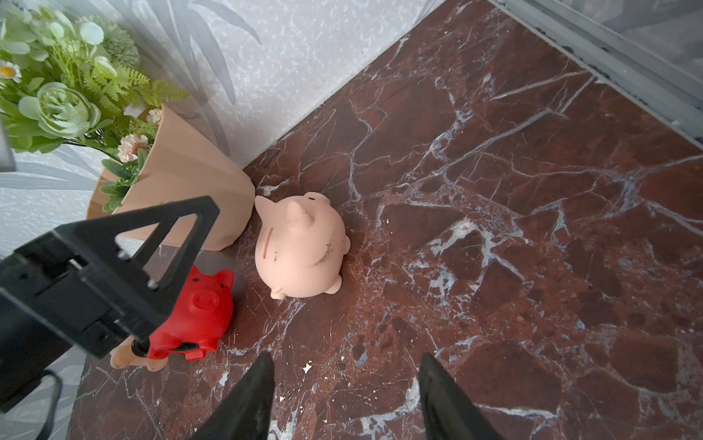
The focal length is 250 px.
[request] Suppose the red piggy bank seen at 191,332 and the peach piggy bank seen at 304,243 switched positions. On which side of the red piggy bank seen at 191,332 would the peach piggy bank seen at 304,243 then be, right or left?
[reply] Left.
[request] Trimming the image from the bottom edge upward, which of the peach piggy bank seen at 304,243 or the red piggy bank seen at 191,332 stays visible longer?
[reply] The peach piggy bank.
[request] Is nudging the red piggy bank seen at 191,332 to the left in the camera frame the way to close the gap between it and the gripper?
[reply] No.
[request] From the camera's view, which side of the gripper, right or left, is opposite the side the peach piggy bank seen at 304,243 is on?
[reply] Right.
